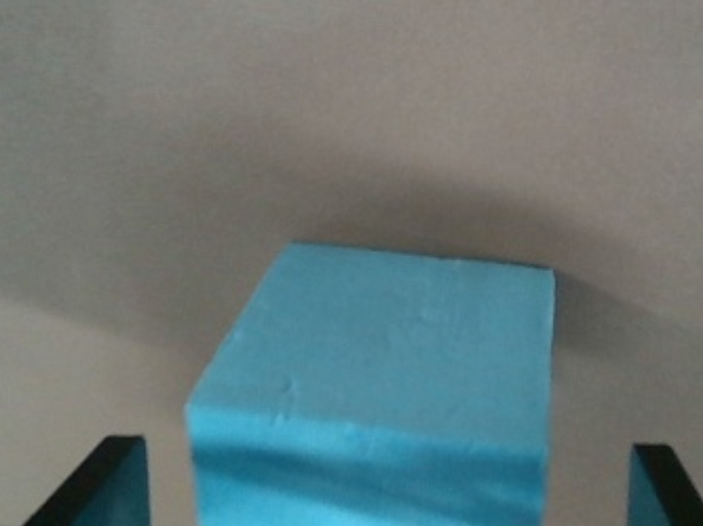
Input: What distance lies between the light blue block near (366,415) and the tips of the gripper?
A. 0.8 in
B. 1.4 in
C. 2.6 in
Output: B
